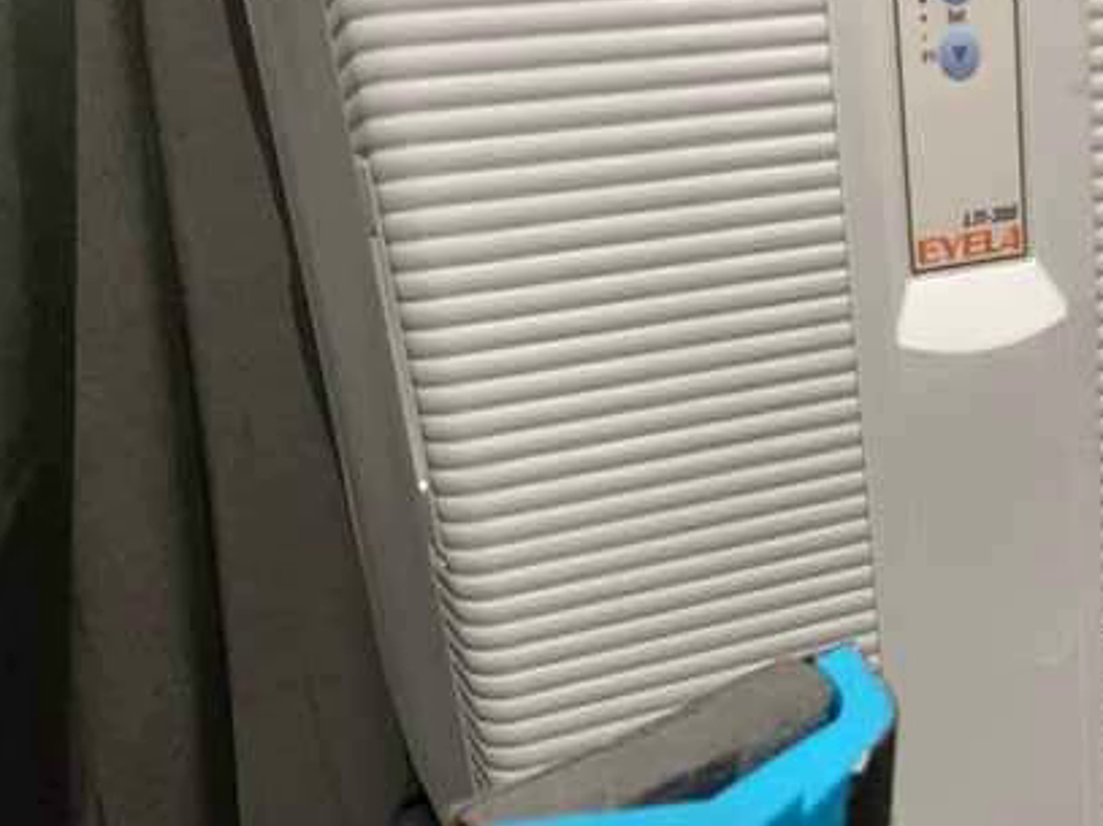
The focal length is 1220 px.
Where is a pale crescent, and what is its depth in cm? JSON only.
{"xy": [982, 310], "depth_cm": 32.8}
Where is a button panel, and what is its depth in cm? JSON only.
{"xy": [960, 58], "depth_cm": 31.2}
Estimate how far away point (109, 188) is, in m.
0.536
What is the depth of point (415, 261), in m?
0.279
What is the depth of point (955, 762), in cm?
35.6
